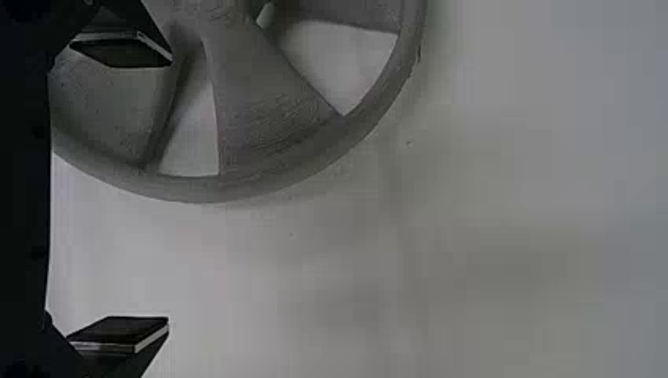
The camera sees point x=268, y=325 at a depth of 236 millimetres.
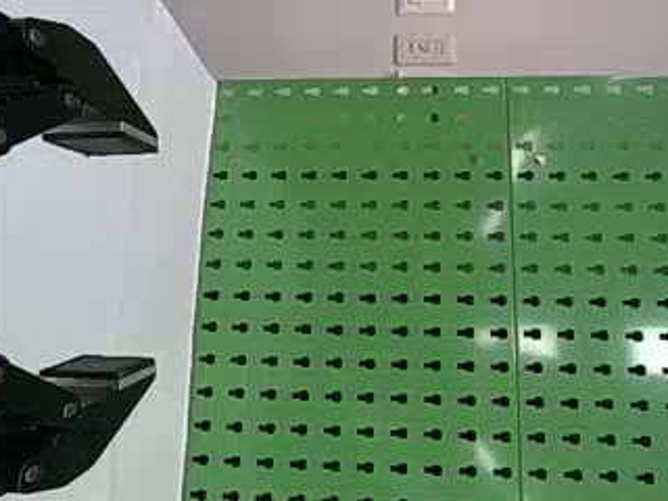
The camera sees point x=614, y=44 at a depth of 890 millimetres.
